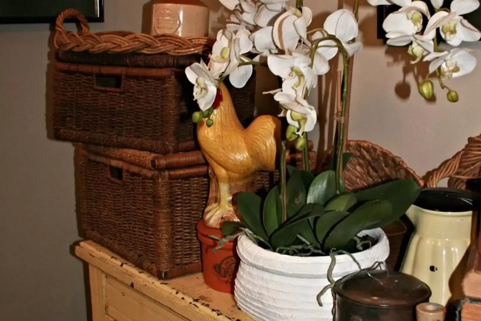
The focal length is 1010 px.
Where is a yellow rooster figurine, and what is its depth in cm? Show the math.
Position in the image: (235, 155)
Edge pixels: (219, 225), (224, 84)
Span in pixels = √((224 - 219)² + (225 - 84)²) = 141 px
Actual span ≈ 26.4 cm
Distance from the camera = focal length · actual span / span in pixels = 1010 · 26.4 / 141 = 189.1 cm
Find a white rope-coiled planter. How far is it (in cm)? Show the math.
Position in the image: (296, 287)
Edge pixels: (236, 299), (385, 258)
Span in pixels = √((385 - 236)² + (299 - 258)²) = 155 px
Actual span ≈ 25.5 cm
Distance from the camera = focal length · actual span / span in pixels = 1010 · 25.5 / 155 = 166.2 cm
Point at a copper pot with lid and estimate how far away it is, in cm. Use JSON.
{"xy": [374, 320], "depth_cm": 152.1}
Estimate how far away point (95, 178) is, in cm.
216.0
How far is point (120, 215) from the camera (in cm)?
208.6
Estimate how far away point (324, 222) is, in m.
1.66
